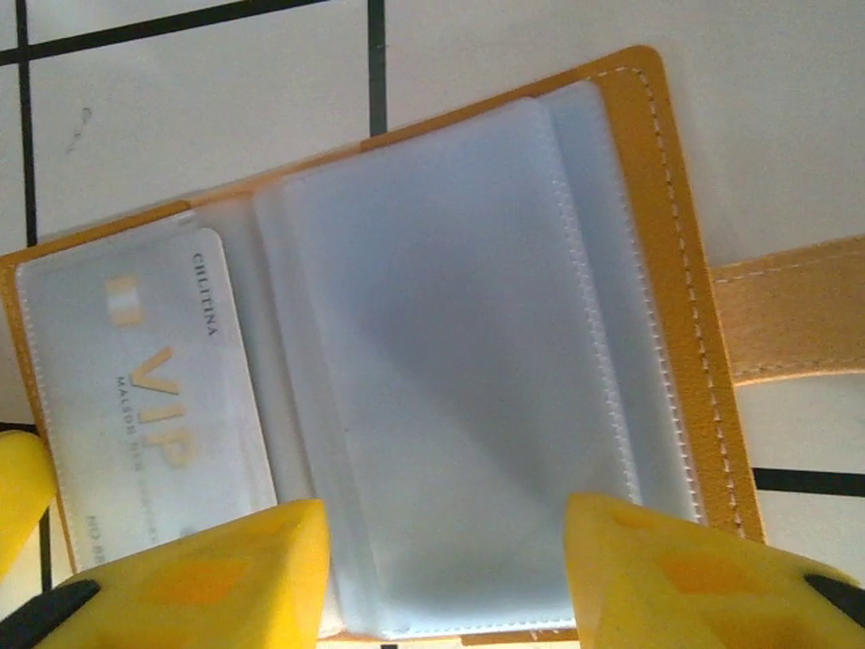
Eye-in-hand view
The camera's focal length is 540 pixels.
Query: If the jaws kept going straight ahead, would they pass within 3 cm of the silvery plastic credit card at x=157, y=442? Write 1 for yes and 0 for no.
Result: 0
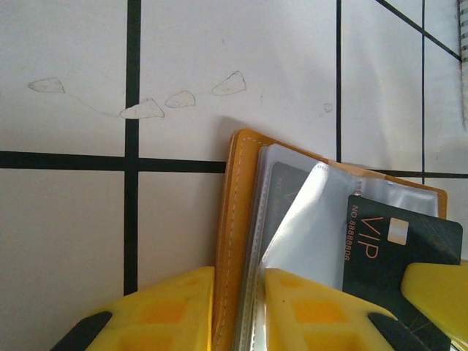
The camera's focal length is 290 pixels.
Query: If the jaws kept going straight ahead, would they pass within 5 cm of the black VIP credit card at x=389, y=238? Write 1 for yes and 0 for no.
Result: 0
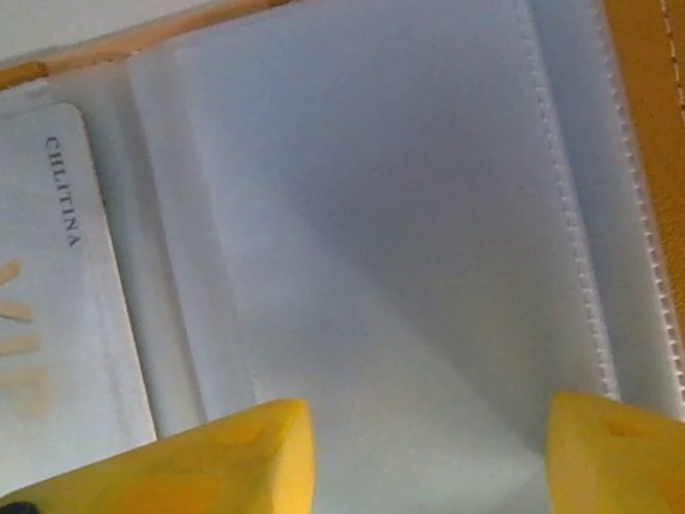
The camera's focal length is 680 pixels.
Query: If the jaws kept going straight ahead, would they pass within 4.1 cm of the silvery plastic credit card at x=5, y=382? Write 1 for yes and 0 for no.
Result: 0
